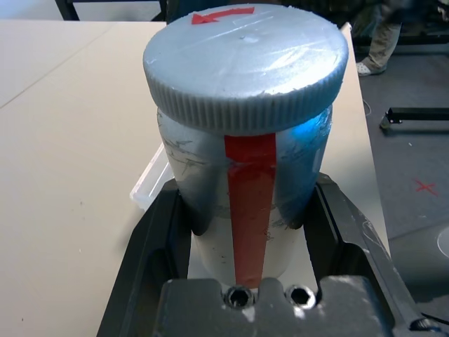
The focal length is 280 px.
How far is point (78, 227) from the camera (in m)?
0.269
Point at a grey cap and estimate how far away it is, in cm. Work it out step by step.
Location: (257, 73)
Edge pixels: (144, 69), (344, 69)
Size in pixels = 344 - 144 = 200 px
Physical size ~ 4.9 cm
Depth = focal length * physical size / size in pixels = 280 * 4.9 / 200 = 6.9 cm
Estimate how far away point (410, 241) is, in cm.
40.9
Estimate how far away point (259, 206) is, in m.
0.085
